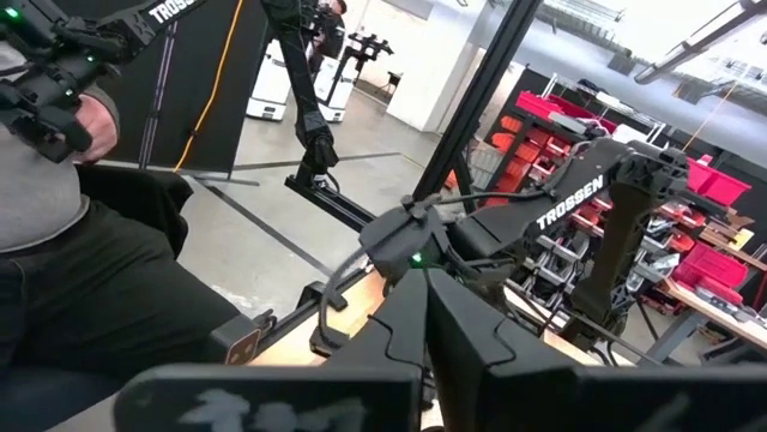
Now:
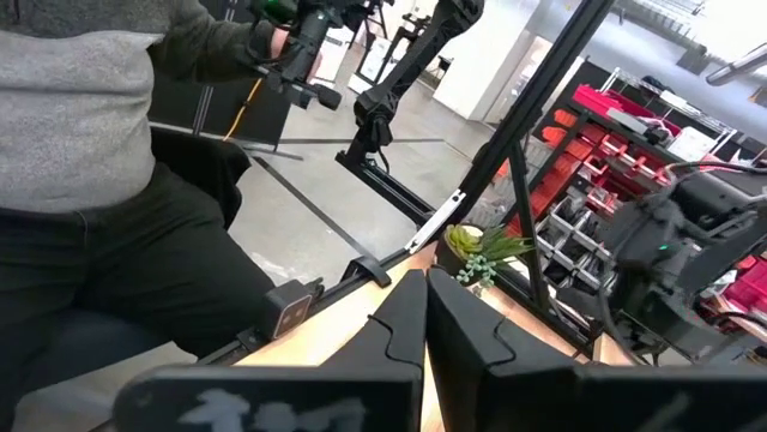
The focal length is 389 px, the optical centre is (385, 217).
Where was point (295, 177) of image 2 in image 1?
[252, 203]
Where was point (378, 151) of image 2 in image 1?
[326, 173]
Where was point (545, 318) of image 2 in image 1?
hidden
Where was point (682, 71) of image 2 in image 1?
[613, 73]
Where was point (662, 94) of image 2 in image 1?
[597, 95]
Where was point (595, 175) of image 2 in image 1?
[544, 176]
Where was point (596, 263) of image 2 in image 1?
[554, 260]
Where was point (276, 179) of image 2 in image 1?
[232, 207]
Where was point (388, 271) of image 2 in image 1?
[344, 294]
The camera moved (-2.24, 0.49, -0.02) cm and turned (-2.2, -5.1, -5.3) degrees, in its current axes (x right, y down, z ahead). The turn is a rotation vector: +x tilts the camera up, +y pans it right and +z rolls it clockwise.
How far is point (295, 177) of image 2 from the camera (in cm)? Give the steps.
In image 1: (252, 203)
Lens distortion: small
With the camera's turn undone = (252, 203) rotated by (2.2, 5.1, 5.3) degrees = (292, 178)
Shift in x = 292 - 295 = -3 px, too small to triangulate
Depth by eye ≈ 237.1 cm
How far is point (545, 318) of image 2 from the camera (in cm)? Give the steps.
In image 1: hidden, so can't triangulate
Depth by eye ≈ 65.5 cm
